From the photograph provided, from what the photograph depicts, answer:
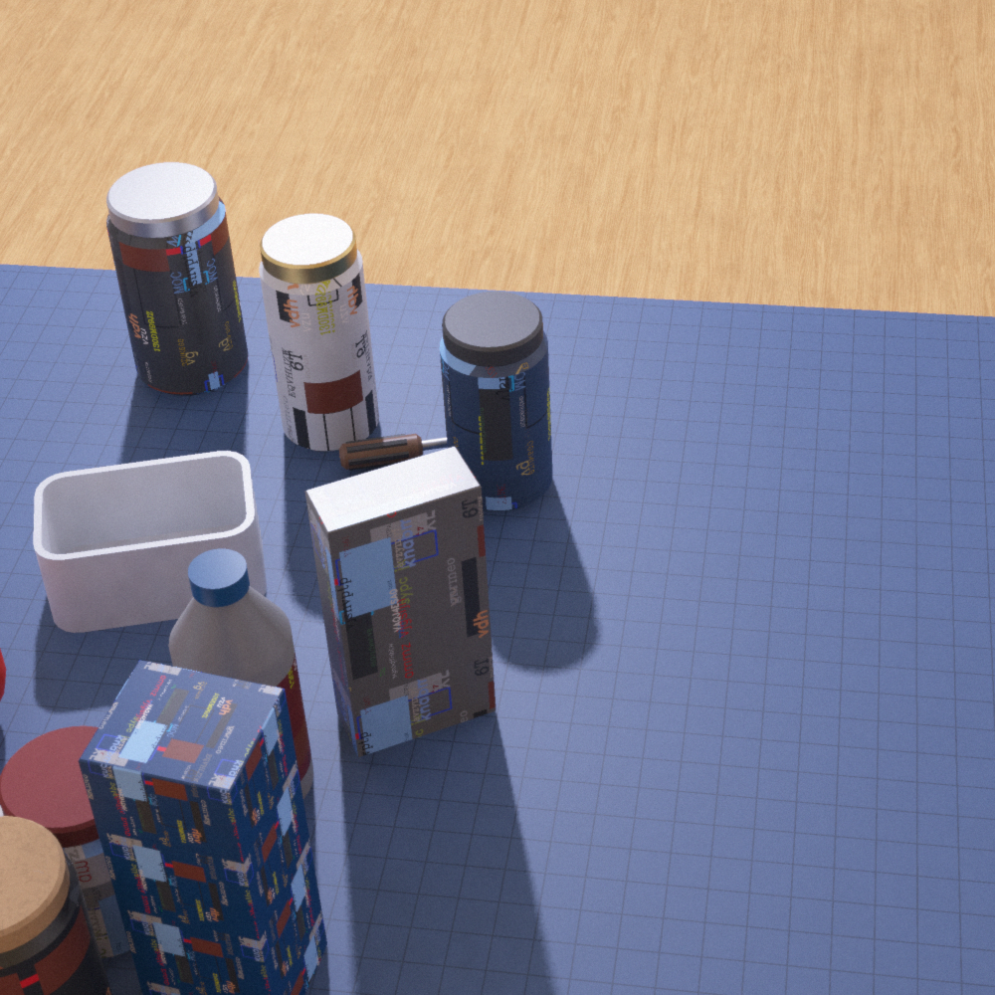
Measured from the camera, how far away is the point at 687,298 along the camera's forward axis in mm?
2648

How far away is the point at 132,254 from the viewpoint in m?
1.31

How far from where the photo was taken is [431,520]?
1.04 meters

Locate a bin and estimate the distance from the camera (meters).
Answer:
(138, 518), 1.264 meters

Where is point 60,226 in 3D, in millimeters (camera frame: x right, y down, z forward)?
(-628, -389, 2851)

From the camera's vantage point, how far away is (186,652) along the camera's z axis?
1.03m

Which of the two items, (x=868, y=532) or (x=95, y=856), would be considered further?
(x=868, y=532)

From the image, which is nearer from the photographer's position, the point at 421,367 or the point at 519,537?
the point at 519,537

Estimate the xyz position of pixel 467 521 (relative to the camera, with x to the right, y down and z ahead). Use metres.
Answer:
(-0.016, 0.013, 1.048)

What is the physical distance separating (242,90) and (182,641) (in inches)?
87.66

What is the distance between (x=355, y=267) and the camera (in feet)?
4.13

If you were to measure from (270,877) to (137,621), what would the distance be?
1.073ft

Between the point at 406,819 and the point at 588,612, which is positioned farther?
the point at 588,612

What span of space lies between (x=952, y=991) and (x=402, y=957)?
0.28m

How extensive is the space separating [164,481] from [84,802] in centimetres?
31.7

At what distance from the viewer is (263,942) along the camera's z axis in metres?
0.93

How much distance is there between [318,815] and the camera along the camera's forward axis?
1.10m

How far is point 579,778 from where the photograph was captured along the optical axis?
110.9 centimetres
